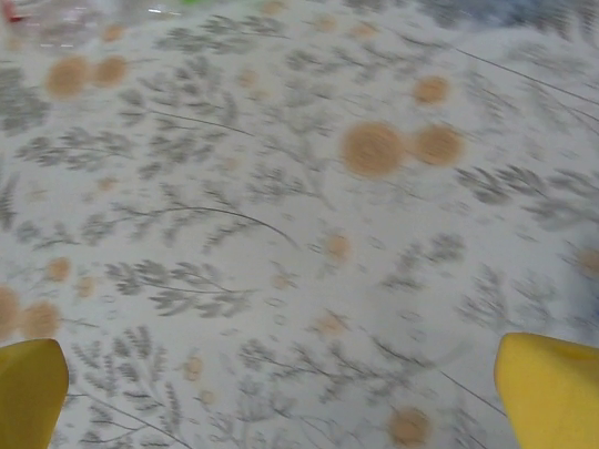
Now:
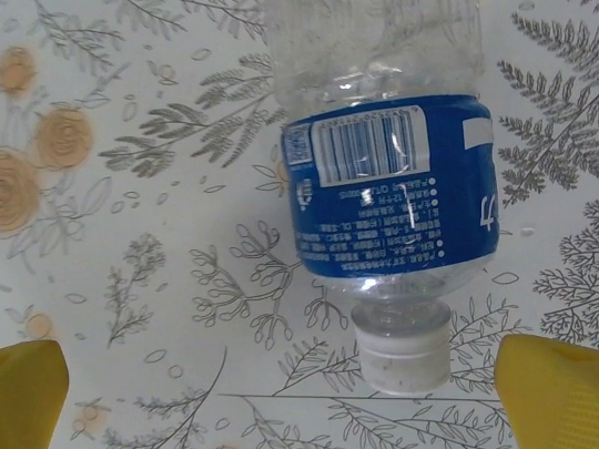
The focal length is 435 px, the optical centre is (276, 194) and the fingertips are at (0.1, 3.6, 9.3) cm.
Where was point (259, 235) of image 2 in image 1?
[539, 284]
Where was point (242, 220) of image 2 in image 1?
[534, 269]
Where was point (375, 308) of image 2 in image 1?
out of view
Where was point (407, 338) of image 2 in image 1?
out of view
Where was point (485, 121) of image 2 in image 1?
out of view
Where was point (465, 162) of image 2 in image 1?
out of view
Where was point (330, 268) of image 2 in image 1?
out of view
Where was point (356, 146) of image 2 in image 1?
out of view
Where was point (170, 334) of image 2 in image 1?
[429, 307]
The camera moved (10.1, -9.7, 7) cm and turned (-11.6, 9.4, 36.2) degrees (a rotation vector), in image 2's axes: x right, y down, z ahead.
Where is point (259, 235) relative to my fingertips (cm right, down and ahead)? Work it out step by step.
In image 1: (539, 284)
Lens distortion: small
Corrected for the turn = (539, 284) rotated by (11.6, -9.4, -36.2) degrees = (432, 57)
Parallax in y = 57 - 235 = -178 px
Pixels from centre = 57 - 194 = -137 px
Depth = (focal length · move down - pixels from centre · move ahead) / parallax = (435 · (-9.7) - (-137) · 7) / (-178) = (-4219.5 - (-959)) / (-178) = -3260.5 / (-178) = 18.3 cm
Right of the camera = (x - centre x) · depth / focal length = (259 - 276) · 18.3 / 435 = -0.7 cm
Down from the camera = (y - centre y) · depth / focal length = (235 - 194) · 18.3 / 435 = 1.7 cm
Offset = (right, down, depth) - fingertips = (-0.7, 1.7, 18.3) - (0.1, 3.6, 9.3) = (-0.8, -1.9, 9.0) cm
Between the fingers? no
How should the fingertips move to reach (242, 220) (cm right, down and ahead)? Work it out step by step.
In image 1: (534, 269)
Lens distortion: small
Corrected for the turn = (534, 269) rotated by (11.6, -9.4, -36.2) degrees = (422, 48)
Parallax in x = 422 - 242 = 180 px
Pixels from centre = 422 - 276 = 146 px
Depth = (focal length · move right - pixels from centre · move ahead) / parallax = (435 · 10.1 - 146 · 7) / 180 = (4393.5 - 1022) / 180 = 3371.5 / 180 = 18.7 cm
Right of the camera = (x - centre x) · depth / focal length = (242 - 276) · 18.7 / 435 = -1.5 cm
Down from the camera = (y - centre y) · depth / focal length = (220 - 194) · 18.7 / 435 = 1.1 cm
Offset = (right, down, depth) - fingertips = (-1.5, 1.1, 18.7) - (0.1, 3.6, 9.3) = (-1.6, -2.5, 9.4) cm
Between the fingers? no
